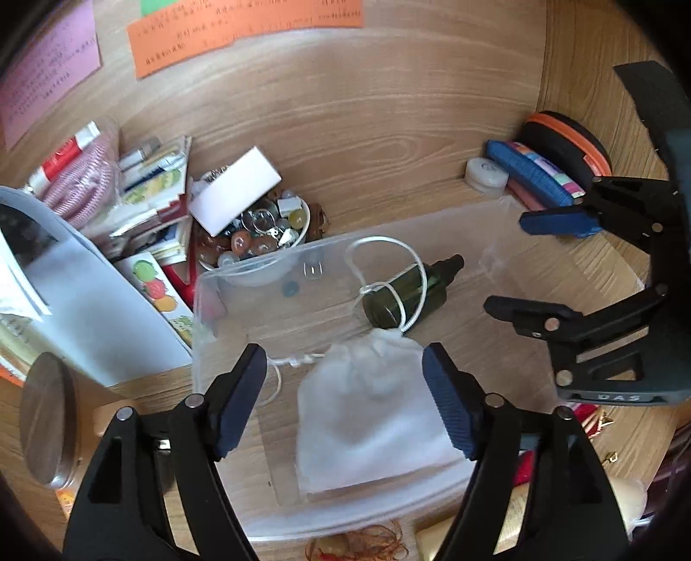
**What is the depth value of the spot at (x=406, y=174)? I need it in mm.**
roughly 312 mm

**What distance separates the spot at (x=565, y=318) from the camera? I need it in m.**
roughly 0.09 m

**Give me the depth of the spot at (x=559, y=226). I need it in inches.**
roughly 5 in

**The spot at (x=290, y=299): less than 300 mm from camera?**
yep

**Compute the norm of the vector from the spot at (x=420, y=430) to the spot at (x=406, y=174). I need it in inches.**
roughly 11 in

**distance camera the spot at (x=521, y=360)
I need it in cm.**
roughly 18 cm

